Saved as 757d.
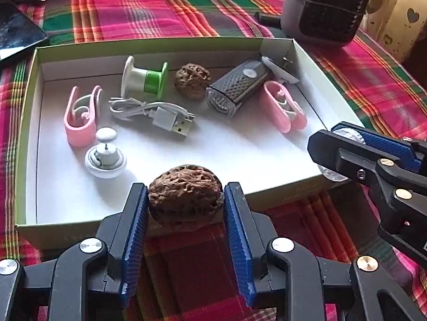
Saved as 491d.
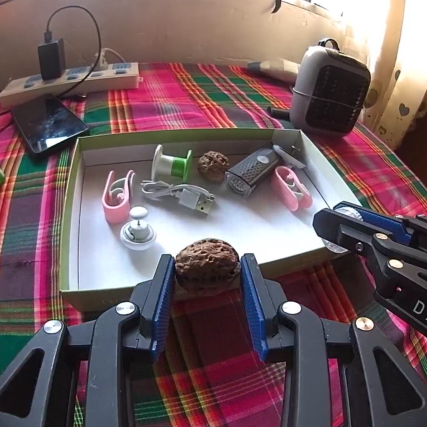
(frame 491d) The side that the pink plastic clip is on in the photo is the right.
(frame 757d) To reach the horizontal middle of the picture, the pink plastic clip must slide left.
